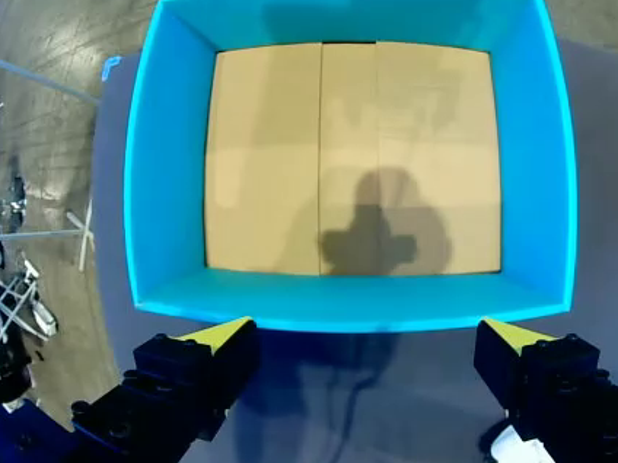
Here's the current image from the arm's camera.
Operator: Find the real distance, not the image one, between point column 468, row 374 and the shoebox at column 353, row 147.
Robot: approx. 322mm
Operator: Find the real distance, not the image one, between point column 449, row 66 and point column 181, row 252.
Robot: approx. 375mm
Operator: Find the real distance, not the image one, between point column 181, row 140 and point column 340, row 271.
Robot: approx. 230mm
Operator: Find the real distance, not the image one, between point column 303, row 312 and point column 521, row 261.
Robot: approx. 221mm
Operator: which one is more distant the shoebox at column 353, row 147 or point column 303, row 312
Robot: the shoebox at column 353, row 147
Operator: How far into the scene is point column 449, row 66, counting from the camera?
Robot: approx. 299mm
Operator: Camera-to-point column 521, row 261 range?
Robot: approx. 259mm
